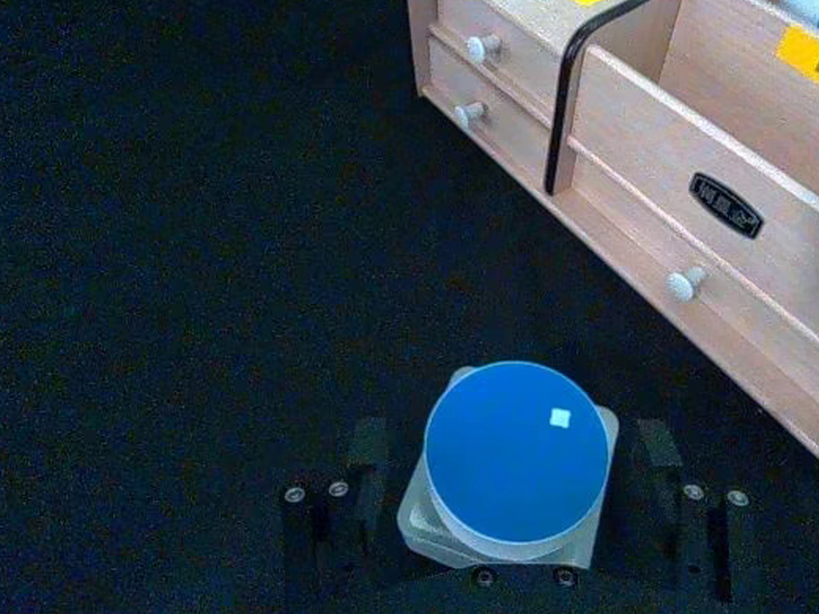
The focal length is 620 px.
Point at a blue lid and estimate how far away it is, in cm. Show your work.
Pixel: (515, 449)
Edge pixels: (426, 452), (607, 452)
Span in pixels = 607 - 426 = 181 px
Real span ~ 5.2 cm
Depth = focal length * real span / span in pixels = 620 * 5.2 / 181 = 17.8 cm
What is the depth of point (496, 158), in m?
0.325
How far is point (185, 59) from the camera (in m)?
0.379
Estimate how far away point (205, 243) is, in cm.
29.2
